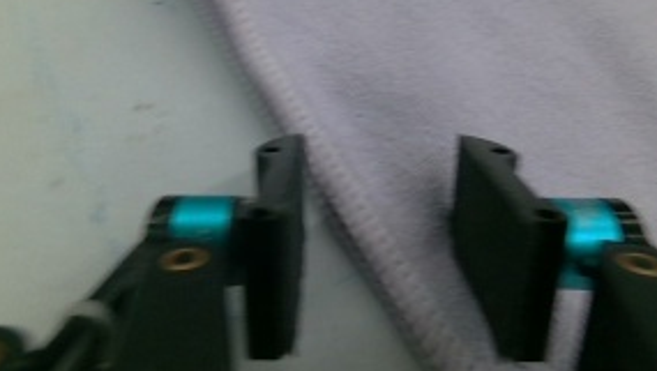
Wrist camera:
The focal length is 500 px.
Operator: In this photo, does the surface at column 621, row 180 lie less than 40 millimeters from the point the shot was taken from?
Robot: No.
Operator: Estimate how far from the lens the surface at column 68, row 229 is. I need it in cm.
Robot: Approximately 10.9 centimeters.
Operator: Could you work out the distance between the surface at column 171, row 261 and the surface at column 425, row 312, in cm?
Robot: Around 4.3 centimeters, point to point.
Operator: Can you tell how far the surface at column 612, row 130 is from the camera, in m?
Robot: Somewhere near 0.117 meters.
